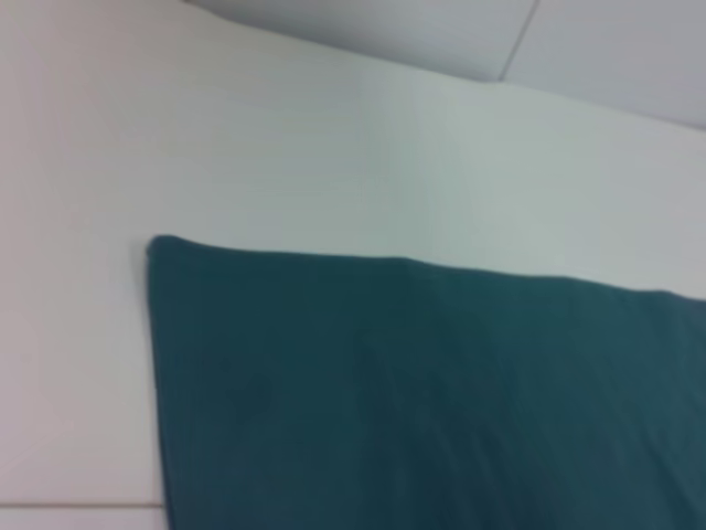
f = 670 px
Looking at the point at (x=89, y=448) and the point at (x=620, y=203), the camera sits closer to the point at (x=89, y=448).
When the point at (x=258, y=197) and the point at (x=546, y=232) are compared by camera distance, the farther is the point at (x=546, y=232).
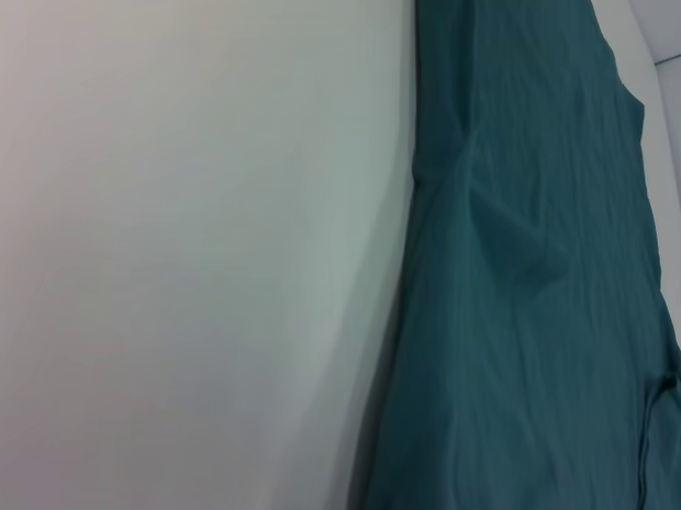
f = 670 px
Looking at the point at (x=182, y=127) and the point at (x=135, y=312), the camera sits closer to the point at (x=135, y=312).
